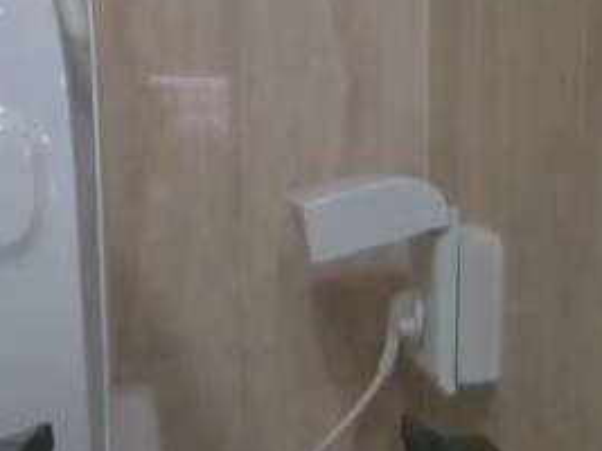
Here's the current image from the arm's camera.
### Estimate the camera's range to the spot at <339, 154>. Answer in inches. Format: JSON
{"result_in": 25.1}

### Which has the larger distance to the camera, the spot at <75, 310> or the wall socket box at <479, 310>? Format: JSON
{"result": "wall socket box at <479, 310>"}

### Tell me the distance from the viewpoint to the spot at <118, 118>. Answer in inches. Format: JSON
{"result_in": 24.4}

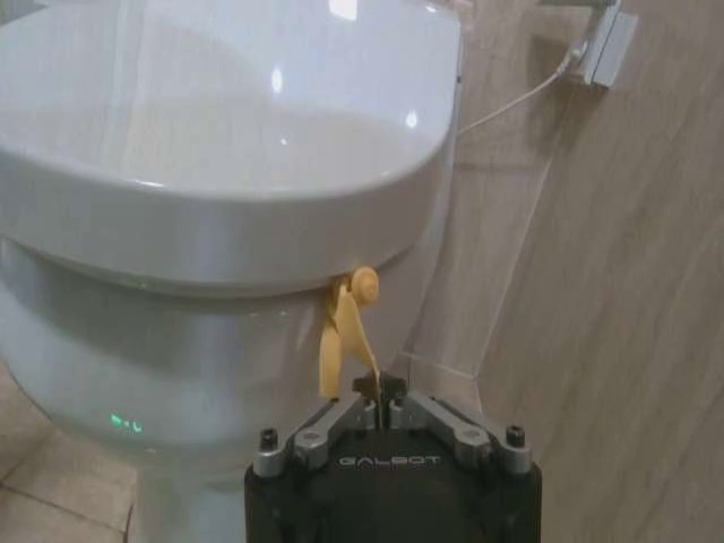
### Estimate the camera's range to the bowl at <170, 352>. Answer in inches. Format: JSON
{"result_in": 7.6}

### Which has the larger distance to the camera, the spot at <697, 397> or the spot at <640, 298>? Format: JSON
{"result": "spot at <640, 298>"}

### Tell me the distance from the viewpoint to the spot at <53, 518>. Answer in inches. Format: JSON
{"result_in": 14.8}

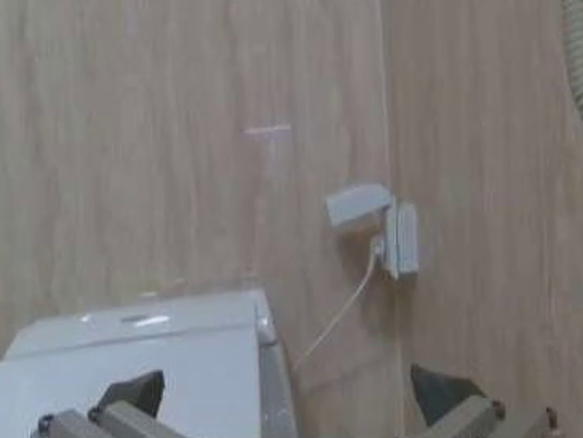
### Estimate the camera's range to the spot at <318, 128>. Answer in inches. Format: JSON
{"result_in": 38.0}

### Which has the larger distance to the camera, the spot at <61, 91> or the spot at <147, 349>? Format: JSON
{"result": "spot at <61, 91>"}

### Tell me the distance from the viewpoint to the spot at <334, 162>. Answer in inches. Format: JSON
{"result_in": 38.0}

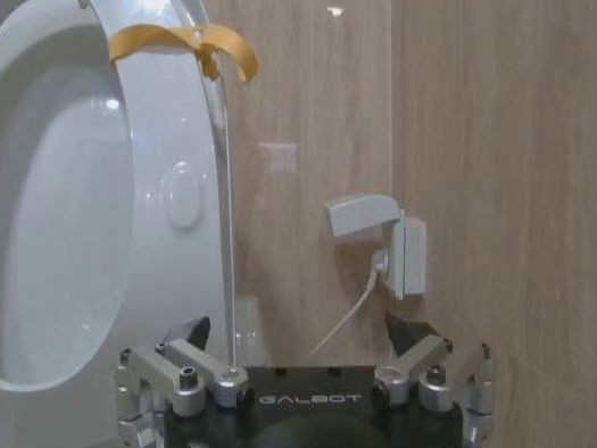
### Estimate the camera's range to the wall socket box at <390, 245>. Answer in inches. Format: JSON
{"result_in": 23.9}

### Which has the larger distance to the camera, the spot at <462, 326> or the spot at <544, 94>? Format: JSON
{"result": "spot at <462, 326>"}

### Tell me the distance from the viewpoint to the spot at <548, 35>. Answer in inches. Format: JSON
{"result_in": 13.2}

